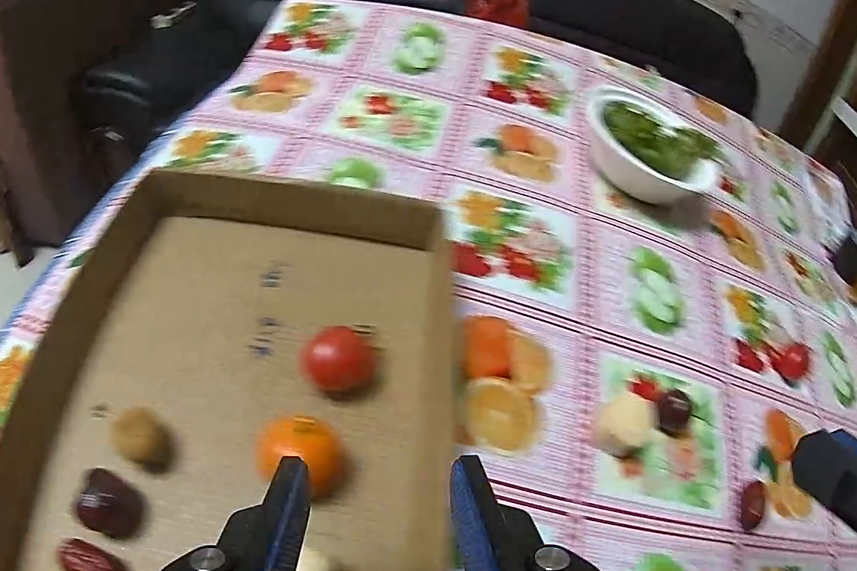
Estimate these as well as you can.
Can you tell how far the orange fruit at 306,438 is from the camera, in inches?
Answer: 7.7in.
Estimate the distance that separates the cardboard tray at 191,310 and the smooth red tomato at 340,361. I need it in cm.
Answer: 10.2cm.
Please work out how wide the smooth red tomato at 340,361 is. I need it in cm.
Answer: 3.4cm.
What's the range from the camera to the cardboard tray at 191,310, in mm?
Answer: 261mm.
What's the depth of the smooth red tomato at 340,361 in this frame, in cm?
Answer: 22.5cm.
